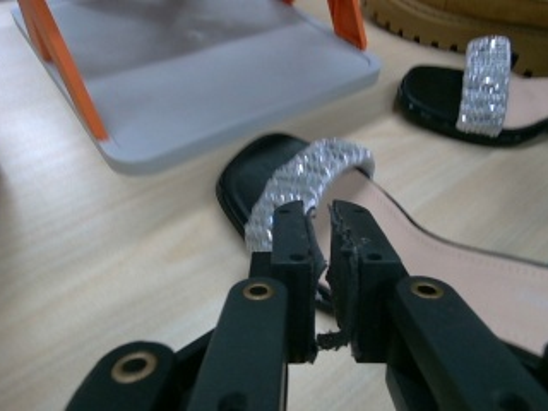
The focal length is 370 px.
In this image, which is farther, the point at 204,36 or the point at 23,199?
the point at 204,36

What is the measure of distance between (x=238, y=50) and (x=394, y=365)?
30.3 cm

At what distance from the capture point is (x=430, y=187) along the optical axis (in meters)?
0.25

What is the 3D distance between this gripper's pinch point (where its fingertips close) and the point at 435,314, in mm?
54

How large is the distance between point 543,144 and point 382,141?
13.7 centimetres

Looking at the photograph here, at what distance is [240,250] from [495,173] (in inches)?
7.61

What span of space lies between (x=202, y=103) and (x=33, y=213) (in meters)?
0.13

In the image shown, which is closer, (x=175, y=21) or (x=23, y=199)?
(x=23, y=199)

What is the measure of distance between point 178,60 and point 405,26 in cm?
23.1

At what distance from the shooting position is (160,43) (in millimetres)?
320

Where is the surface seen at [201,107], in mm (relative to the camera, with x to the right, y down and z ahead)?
(-51, -70, 265)

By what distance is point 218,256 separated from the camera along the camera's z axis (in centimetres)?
20.1

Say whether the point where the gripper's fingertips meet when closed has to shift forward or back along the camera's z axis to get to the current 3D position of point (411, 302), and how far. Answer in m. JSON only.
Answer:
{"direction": "back", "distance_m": 0.048}

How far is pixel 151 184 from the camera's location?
230 millimetres

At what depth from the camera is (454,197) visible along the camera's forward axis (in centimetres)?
24.3

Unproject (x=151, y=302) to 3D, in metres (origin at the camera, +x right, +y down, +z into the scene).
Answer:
(-0.059, 0.047, 0.182)

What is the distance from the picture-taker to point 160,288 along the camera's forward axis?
0.613 feet

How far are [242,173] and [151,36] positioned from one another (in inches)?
7.29

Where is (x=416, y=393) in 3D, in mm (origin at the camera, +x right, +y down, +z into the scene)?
(25, 33, 64)

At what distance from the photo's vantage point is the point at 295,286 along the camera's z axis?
0.07m

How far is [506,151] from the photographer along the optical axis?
278mm

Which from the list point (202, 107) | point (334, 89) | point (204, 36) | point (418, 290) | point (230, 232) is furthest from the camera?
point (204, 36)

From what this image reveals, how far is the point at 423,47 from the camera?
375mm

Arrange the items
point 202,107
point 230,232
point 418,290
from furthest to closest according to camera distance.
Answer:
1. point 202,107
2. point 230,232
3. point 418,290

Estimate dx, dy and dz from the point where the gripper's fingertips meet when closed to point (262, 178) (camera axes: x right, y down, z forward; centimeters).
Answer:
(-2.1, -2.3, 10.7)

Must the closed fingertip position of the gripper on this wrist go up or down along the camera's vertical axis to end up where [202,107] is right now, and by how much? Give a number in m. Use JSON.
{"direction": "up", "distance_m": 0.077}
